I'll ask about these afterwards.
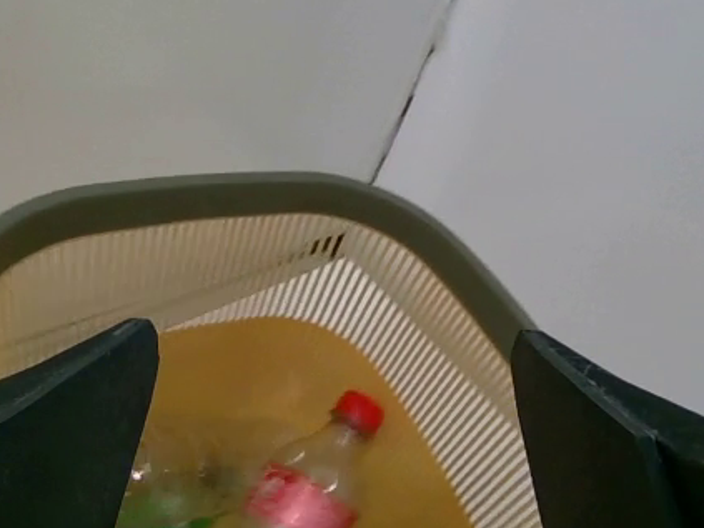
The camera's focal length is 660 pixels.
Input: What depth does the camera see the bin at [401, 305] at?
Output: ~0.386 meters.
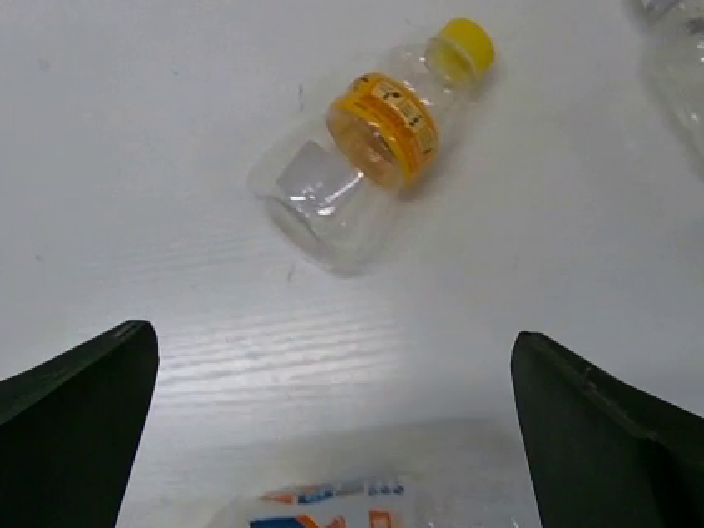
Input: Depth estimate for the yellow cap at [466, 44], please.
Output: ~0.336 meters.
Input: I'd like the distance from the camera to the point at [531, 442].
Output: ~0.133 meters.
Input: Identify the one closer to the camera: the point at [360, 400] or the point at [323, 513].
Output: The point at [323, 513].
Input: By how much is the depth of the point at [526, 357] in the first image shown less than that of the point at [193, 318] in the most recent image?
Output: 0.210 meters.
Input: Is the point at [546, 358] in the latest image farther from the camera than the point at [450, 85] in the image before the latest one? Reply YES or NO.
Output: NO.
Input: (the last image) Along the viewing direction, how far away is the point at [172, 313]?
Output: ~0.350 meters.
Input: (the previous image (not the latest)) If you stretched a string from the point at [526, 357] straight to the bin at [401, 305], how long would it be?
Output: ~0.246 meters.
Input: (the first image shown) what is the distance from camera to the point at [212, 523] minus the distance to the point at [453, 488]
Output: ~0.085 meters.
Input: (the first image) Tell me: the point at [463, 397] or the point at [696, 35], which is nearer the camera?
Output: The point at [463, 397].
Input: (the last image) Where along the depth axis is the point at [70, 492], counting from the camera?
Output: ~0.107 meters.
